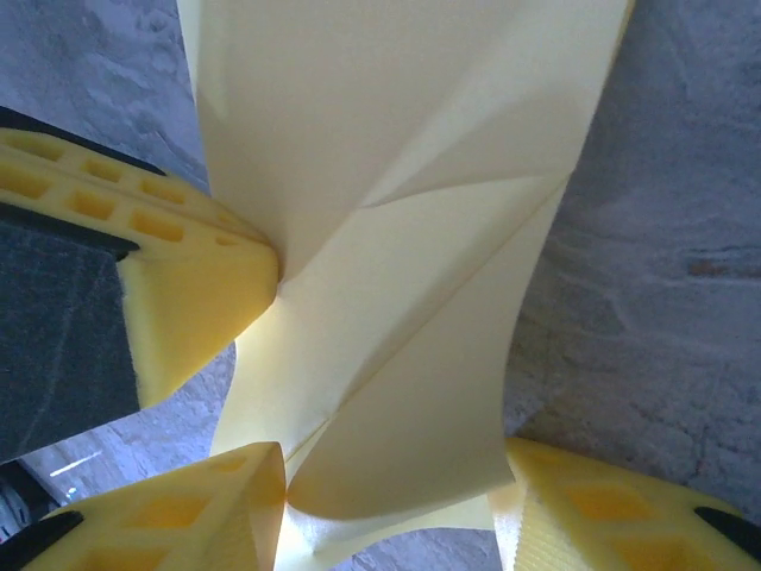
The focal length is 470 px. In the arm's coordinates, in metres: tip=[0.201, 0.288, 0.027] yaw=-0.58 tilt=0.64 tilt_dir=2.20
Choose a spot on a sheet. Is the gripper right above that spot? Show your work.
Sheet: at (404, 357)
Where the gripper would land: (401, 449)
Offset right in the image: about -0.002 m
Offset up in the image: about 0.019 m
Image right, in the arm's axes = (cos(yaw), sin(yaw)) = (cos(-0.58), sin(-0.58)) = (0.836, -0.548)
Image up, in the arm's axes = (-sin(yaw), cos(yaw)) = (0.548, 0.836)
Move = offset right * image right + offset up * image up = -0.002 * (0.836, -0.548) + 0.019 * (0.548, 0.836) = (0.009, 0.017) m
Target = tip + move = (0.201, 0.288) + (0.009, 0.017) = (0.210, 0.305) m
Length of the move = sqrt(0.009^2 + 0.017^2) = 0.019 m
Lined up (within 0.02 m)? 0.019 < 0.02, so yes
